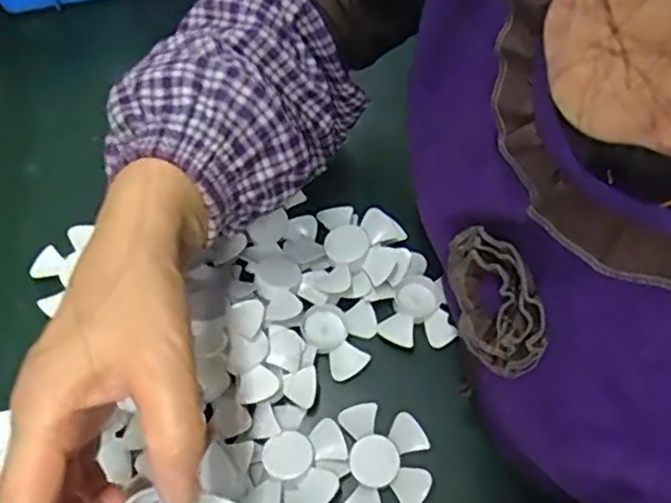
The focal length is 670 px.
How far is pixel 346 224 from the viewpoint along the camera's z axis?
48.2 cm

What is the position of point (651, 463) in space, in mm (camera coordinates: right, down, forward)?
(127, 85, 266)

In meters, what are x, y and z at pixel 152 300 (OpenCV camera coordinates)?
(-0.074, 0.020, 0.271)

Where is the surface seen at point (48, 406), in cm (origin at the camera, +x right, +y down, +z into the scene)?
(-10.4, 5.6, 24.4)

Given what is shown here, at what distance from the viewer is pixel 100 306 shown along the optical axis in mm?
269

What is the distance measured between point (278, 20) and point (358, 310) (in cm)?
19.5

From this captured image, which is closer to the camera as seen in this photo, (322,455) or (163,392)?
(163,392)

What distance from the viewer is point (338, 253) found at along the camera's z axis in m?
0.459

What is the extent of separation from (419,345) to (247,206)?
167 mm

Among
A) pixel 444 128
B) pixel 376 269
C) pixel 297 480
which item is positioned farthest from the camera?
pixel 376 269

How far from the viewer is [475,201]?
34.3 cm

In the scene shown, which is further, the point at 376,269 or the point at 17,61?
the point at 17,61

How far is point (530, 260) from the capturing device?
11.85 inches

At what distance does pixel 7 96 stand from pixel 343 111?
0.286 metres

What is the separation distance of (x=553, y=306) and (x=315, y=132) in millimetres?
179

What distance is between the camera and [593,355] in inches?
11.11

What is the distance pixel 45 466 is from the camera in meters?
0.244

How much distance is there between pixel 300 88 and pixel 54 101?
0.879ft

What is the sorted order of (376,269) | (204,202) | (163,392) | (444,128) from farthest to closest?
(376,269), (444,128), (204,202), (163,392)

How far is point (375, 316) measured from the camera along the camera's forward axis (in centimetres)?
45.7

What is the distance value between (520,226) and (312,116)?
151mm

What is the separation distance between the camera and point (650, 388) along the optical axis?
261mm

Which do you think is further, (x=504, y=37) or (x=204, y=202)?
(x=204, y=202)
